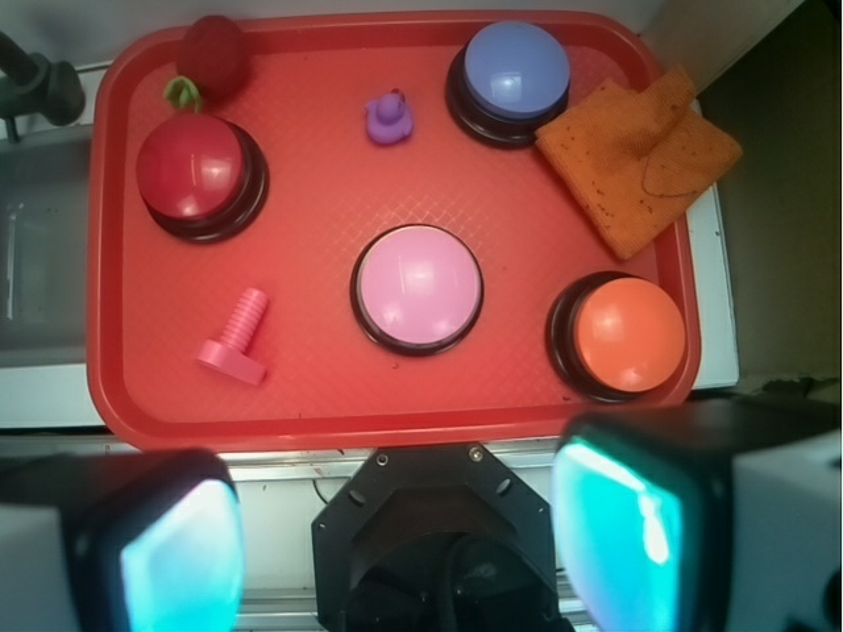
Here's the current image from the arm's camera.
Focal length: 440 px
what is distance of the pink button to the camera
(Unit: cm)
25.5 cm
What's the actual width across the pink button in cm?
7.9 cm
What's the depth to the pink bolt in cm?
26.5 cm
